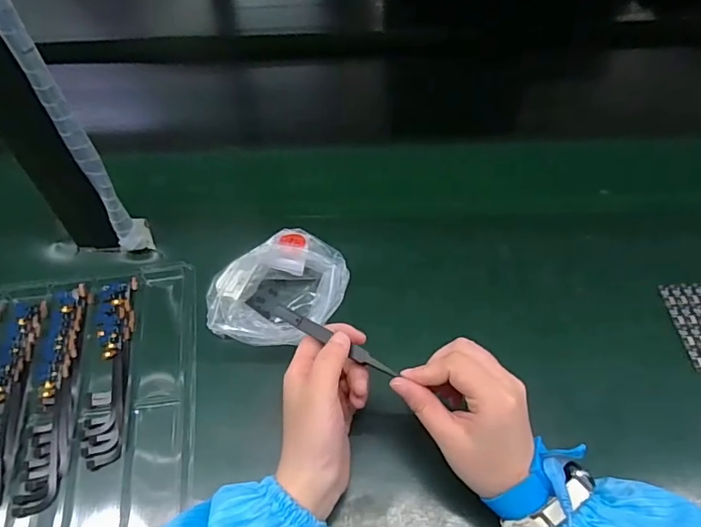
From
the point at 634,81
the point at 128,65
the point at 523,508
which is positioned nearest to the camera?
the point at 523,508

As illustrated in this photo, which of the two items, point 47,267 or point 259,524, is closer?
point 259,524

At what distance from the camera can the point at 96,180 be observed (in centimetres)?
41.0

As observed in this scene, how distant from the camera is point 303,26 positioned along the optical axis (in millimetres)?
1051

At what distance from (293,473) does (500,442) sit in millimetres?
127

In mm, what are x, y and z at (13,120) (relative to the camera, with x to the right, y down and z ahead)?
(-253, -105, 365)

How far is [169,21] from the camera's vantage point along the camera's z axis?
128.6 cm

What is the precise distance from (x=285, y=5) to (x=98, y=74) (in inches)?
17.13

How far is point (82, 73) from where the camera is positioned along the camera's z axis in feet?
2.36

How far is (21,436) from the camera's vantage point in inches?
14.26

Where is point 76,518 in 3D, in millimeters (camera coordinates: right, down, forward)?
(-200, 186, 330)

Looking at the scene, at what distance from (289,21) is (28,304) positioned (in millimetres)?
815

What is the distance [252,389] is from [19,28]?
0.30 m

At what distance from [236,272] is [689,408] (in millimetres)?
376

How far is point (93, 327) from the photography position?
422 millimetres

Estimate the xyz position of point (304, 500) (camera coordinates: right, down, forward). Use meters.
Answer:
(-0.029, 0.148, 0.291)

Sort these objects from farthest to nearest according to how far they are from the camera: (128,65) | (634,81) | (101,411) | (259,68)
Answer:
(634,81)
(259,68)
(128,65)
(101,411)

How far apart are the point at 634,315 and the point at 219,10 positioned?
0.91m

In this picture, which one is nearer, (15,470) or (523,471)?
(523,471)

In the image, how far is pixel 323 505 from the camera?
301mm

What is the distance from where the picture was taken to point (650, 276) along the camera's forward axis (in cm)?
45.7

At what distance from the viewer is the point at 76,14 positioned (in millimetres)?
1152

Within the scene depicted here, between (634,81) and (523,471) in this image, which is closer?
(523,471)
